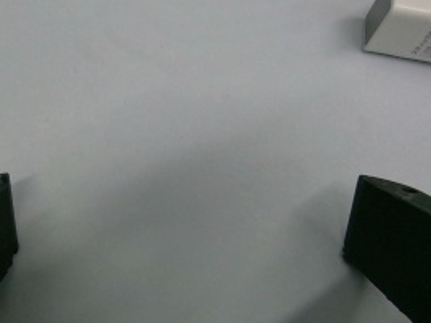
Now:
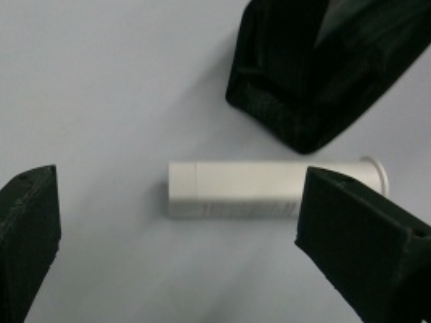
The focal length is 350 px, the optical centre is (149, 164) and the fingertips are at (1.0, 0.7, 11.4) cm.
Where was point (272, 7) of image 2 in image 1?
out of view
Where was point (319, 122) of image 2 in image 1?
out of view
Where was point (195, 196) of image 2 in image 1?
[428, 14]
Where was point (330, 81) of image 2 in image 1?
out of view
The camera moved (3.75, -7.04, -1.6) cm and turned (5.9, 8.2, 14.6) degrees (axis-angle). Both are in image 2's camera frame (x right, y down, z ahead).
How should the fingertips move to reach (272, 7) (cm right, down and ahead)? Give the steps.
Same point in image 1: out of view, so can't triangulate
Depth: about 13.4 cm
Right of the camera = (x - centre x) * depth / focal length = (272 - 149) * 13.4 / 350 = 4.7 cm
Down from the camera = (y - centre y) * depth / focal length = (7 - 164) * 13.4 / 350 = -6.0 cm
Offset = (right, down, depth) - fingertips = (4.7, -6.0, 13.4) - (1.0, 0.7, 11.4) = (3.7, -6.7, 2.0) cm
Would the fingertips close on that exact spot? no
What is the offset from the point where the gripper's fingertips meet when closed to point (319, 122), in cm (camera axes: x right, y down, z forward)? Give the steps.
Same point in image 1: out of view, so can't triangulate
Depth: about 16.2 cm
Right of the camera = (x - centre x) * depth / focal length = (319 - 149) * 16.2 / 350 = 7.9 cm
Down from the camera = (y - centre y) * depth / focal length = (122 - 164) * 16.2 / 350 = -1.9 cm
Offset = (right, down, depth) - fingertips = (7.9, -1.9, 16.2) - (1.0, 0.7, 11.4) = (6.9, -2.6, 4.8) cm
Would the fingertips close on that exact spot? no
